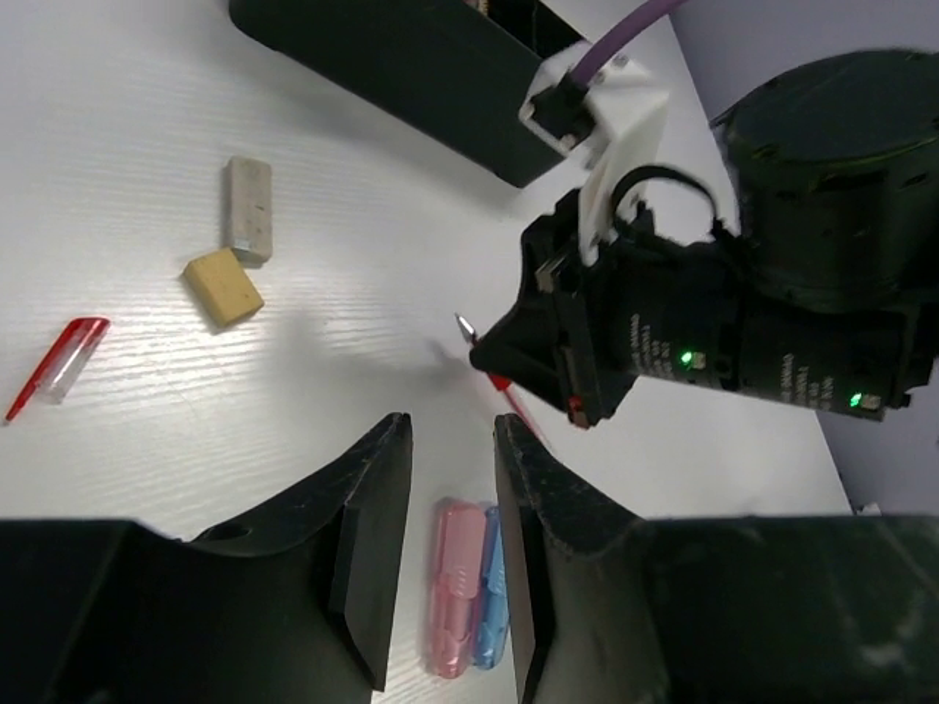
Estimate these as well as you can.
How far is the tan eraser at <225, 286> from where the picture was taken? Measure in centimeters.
26.2 cm.
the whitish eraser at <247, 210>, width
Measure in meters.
0.022 m.
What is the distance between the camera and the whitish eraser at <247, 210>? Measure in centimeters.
28.1 cm.
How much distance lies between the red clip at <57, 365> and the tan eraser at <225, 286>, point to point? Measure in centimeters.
7.3 cm.
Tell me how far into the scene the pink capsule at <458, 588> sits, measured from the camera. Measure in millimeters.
295 mm.
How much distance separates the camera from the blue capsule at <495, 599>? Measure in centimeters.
30.6 cm.
